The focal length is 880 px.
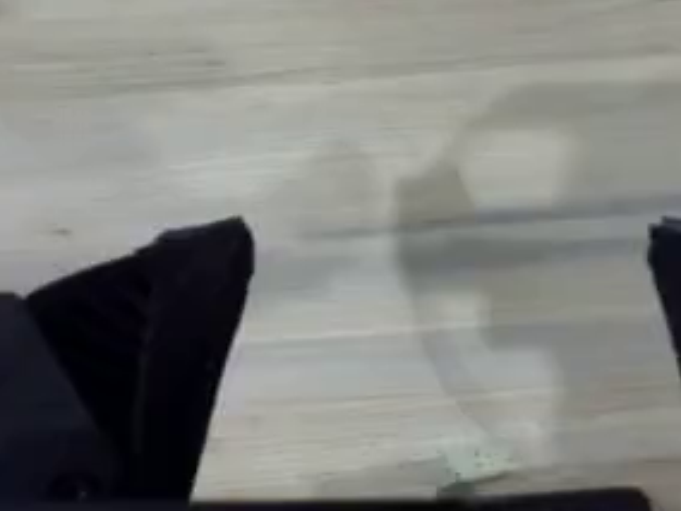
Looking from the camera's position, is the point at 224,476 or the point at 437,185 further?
the point at 224,476

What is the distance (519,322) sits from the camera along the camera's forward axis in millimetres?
492

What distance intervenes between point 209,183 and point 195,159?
16 mm

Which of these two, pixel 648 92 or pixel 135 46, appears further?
pixel 135 46

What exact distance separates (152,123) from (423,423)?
0.748 ft

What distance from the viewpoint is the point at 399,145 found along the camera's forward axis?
0.490 meters

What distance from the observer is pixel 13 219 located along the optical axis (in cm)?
52.0

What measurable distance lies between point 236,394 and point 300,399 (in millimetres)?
37

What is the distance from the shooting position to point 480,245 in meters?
0.490

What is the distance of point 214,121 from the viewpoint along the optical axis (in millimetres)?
501

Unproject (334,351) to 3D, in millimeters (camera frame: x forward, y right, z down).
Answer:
(507, -2, 54)

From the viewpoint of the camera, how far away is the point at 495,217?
19.20 inches

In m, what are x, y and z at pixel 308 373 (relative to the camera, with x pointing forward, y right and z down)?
(0.510, -0.017, 0.066)

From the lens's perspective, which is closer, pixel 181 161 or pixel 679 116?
pixel 679 116

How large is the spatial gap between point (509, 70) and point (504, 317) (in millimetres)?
139

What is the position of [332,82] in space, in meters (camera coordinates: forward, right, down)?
(0.491, -0.004, -0.097)

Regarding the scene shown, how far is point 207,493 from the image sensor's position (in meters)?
0.524

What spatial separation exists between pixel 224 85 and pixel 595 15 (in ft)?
0.696

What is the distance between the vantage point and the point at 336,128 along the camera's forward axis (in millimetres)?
493

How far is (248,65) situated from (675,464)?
0.330m

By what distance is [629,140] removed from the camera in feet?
1.556
